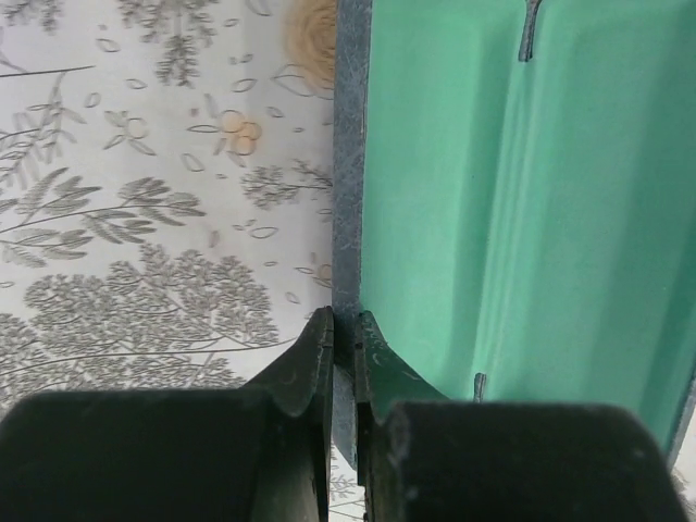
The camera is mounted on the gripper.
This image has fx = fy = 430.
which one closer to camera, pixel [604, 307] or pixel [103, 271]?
Pixel [604, 307], by the look of it.
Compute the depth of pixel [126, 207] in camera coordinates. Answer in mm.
172 millimetres, roughly.
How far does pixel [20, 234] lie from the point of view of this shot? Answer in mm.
That's 174 millimetres.
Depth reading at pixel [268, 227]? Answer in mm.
Roughly 178 millimetres.
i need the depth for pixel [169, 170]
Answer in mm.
Approximately 169 millimetres.
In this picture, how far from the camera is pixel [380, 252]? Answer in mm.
Approximately 168 millimetres.
